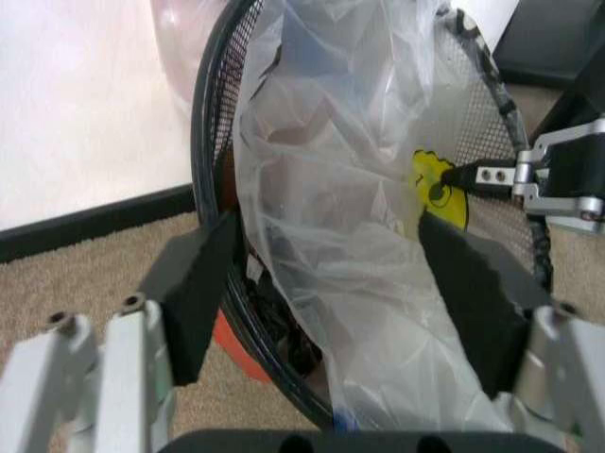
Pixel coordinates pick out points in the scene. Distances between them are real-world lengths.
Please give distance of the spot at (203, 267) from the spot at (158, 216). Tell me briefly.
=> Estimated: 49.1 centimetres.
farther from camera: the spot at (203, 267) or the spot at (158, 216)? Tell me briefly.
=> The spot at (158, 216).
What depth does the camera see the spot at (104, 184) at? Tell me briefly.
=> I'd say 46.4 centimetres.
